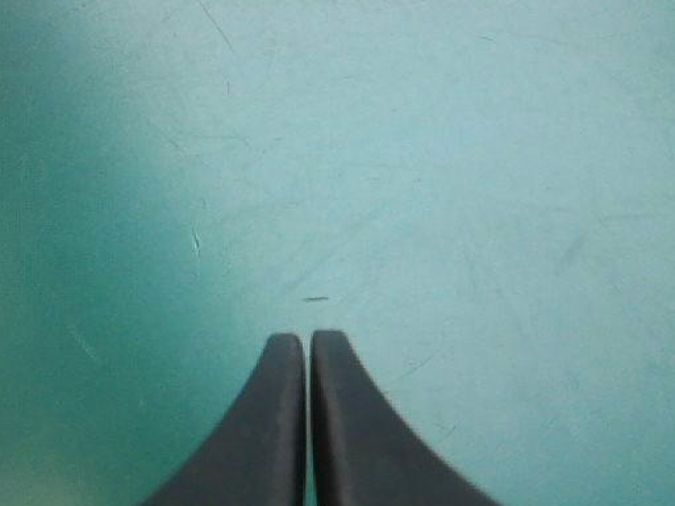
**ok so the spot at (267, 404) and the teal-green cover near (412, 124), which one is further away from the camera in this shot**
teal-green cover near (412, 124)

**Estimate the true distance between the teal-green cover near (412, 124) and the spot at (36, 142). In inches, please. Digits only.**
6.1

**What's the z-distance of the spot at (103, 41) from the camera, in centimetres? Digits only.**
27.4

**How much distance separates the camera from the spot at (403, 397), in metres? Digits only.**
0.238

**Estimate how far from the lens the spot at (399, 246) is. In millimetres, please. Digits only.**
254

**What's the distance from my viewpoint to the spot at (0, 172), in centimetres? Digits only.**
25.6

